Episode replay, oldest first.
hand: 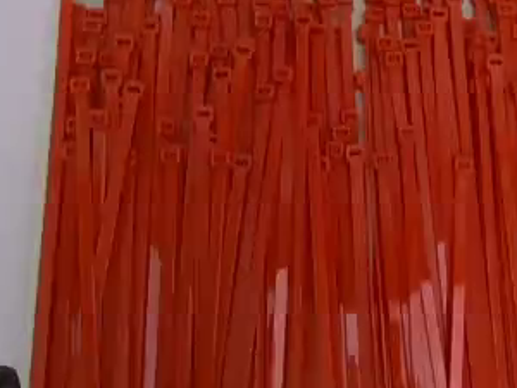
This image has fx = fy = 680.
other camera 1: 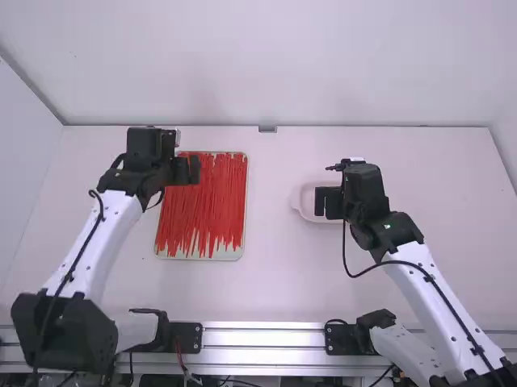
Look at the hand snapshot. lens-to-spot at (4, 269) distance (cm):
32
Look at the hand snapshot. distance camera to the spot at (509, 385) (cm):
30
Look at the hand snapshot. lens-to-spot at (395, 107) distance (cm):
33
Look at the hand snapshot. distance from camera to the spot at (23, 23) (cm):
35
